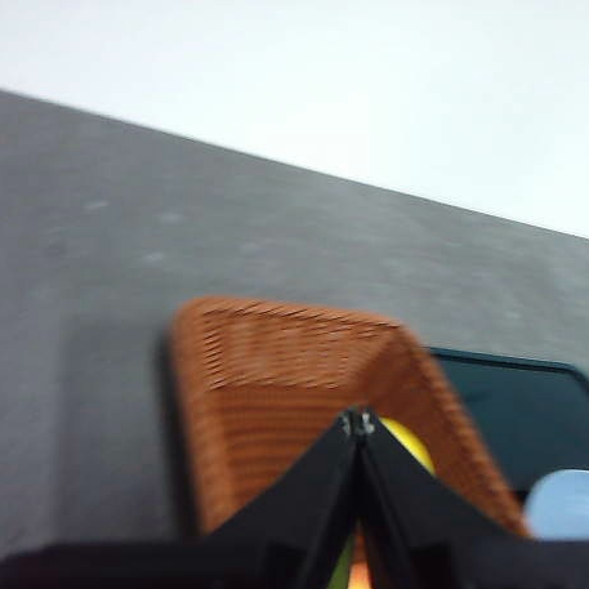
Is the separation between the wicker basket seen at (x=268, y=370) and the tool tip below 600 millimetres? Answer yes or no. yes
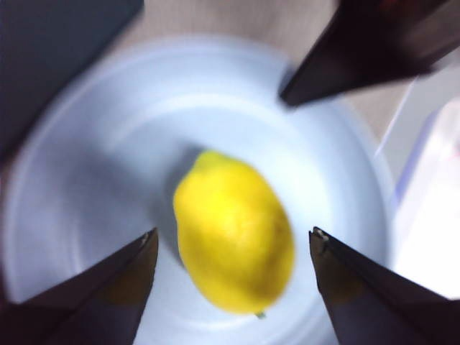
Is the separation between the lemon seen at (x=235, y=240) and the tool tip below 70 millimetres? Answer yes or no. yes
